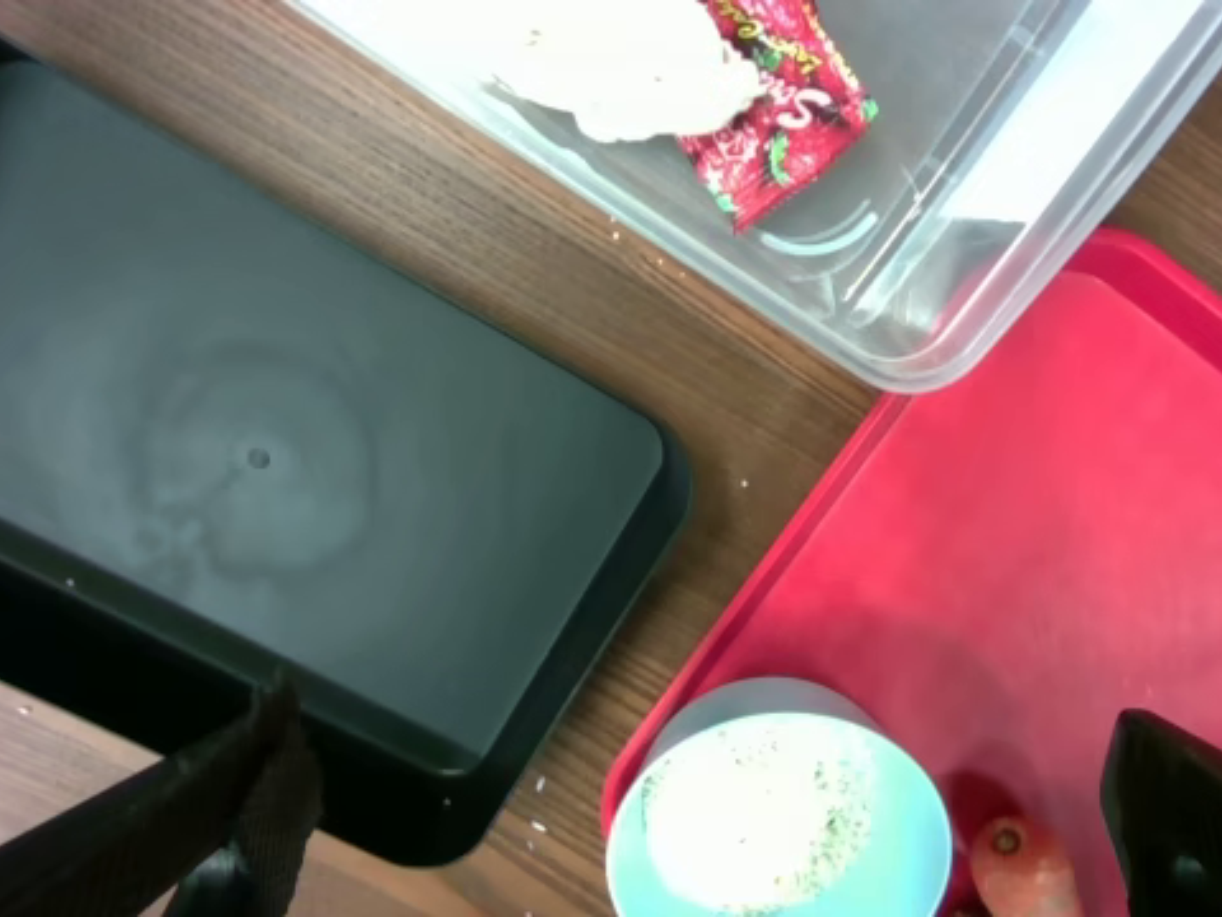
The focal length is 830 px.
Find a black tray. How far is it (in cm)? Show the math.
Location: (253, 475)
Opposite edges: (43, 697), (310, 225)
Size in the image = sqrt((310 - 43)^2 + (697 - 225)^2) = 542 px
Physical size ≈ 18.1 cm
Distance from the camera = focal length * physical size / size in the image = 830 * 18.1 / 542 = 27.7 cm
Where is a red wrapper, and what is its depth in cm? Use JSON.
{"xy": [767, 154], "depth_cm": 25.5}
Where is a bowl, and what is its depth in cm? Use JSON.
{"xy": [785, 717], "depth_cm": 28.3}
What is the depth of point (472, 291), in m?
0.28
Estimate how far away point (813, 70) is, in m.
0.24
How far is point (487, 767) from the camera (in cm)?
32.0
